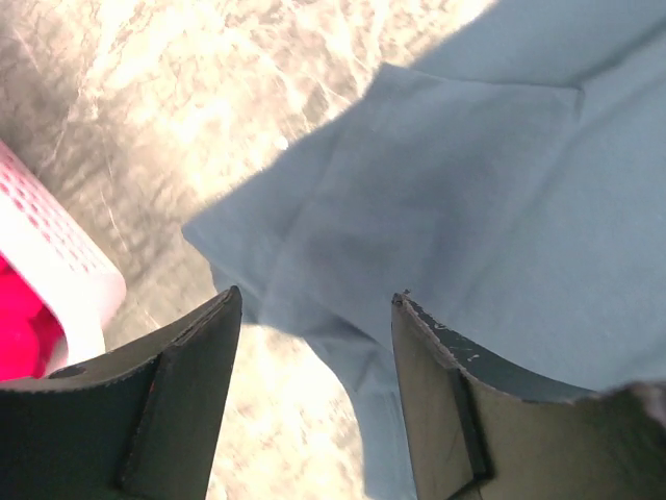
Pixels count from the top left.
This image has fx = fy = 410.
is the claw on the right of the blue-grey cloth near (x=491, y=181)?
no
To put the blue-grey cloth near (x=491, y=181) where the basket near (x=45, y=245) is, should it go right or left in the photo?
left
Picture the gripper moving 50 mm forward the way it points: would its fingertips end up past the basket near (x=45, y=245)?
yes
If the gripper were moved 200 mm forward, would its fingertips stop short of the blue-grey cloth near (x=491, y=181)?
no
